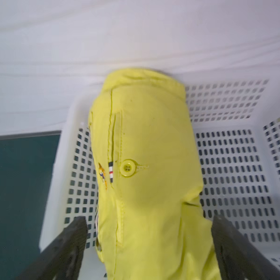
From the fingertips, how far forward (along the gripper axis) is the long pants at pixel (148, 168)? roughly 65 mm
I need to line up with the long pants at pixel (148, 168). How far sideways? right: 3 mm
